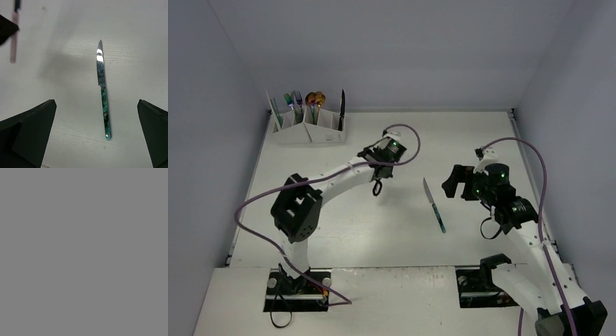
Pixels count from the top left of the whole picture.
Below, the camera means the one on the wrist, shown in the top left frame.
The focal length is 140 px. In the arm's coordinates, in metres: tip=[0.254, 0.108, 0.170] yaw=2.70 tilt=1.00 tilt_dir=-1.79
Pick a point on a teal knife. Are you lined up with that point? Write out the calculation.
Teal knife: at (103, 92)
Where the gripper would land, going straight down: (121, 100)
Offset right in the image ≈ -0.040 m
Offset up in the image ≈ 0.019 m
Image right, in the arm's axes = (cos(yaw), sin(yaw)) = (cos(2.70), sin(2.70)) = (-0.904, 0.427)
Image up, in the arm's axes = (-sin(yaw), cos(yaw)) = (-0.427, -0.904)
Move = offset right · image right + offset up · image up = -0.040 · (-0.904, 0.427) + 0.019 · (-0.427, -0.904) = (0.028, -0.034) m
New position = tip + move = (0.254, 0.108) + (0.028, -0.034) = (0.282, 0.074) m
Distance to move = √(0.028² + (-0.034)²) = 0.044 m
Lined up (within 0.02 m)? 0.044 ≥ 0.02, so no
